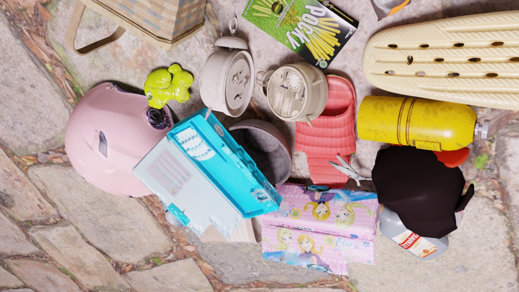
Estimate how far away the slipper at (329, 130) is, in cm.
63.6
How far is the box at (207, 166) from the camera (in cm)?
66.4
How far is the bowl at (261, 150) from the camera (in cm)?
68.3
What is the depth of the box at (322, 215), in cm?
68.6
